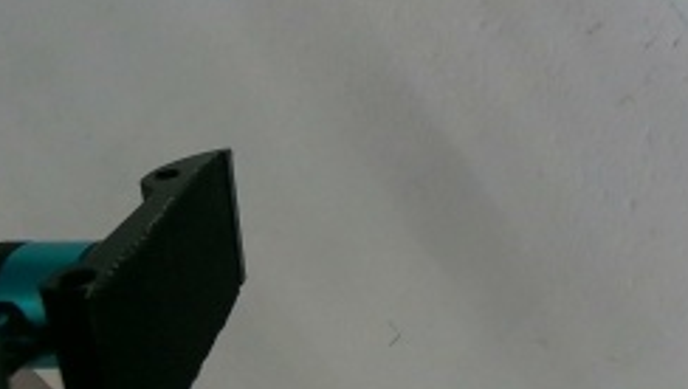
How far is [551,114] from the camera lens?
0.20 metres

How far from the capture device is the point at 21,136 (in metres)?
0.21

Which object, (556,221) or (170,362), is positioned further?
(556,221)

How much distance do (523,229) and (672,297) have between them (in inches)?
2.42

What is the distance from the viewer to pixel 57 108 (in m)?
0.21

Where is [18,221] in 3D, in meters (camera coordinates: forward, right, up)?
(0.218, -0.106, -0.008)

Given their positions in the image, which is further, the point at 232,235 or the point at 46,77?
the point at 46,77

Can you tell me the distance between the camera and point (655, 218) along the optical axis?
20.8cm

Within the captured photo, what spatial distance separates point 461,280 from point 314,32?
3.89 inches

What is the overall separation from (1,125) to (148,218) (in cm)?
16.1

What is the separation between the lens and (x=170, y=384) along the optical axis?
0.08 metres

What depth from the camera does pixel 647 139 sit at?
8.01 inches

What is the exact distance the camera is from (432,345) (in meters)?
0.22

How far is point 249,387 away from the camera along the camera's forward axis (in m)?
0.22

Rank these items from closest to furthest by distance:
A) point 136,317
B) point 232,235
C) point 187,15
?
point 136,317, point 232,235, point 187,15

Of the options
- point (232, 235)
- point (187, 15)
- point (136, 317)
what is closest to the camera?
point (136, 317)

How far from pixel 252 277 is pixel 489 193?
8.6 centimetres

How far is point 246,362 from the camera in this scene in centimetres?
22.2

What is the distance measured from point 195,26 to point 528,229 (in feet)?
0.43

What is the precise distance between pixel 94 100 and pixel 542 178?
0.500 feet

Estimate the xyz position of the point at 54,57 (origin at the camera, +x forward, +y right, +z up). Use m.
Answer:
(0.208, -0.093, 0.045)

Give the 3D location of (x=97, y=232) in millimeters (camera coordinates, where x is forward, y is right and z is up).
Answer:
(217, -81, -12)

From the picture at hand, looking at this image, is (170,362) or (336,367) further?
(336,367)
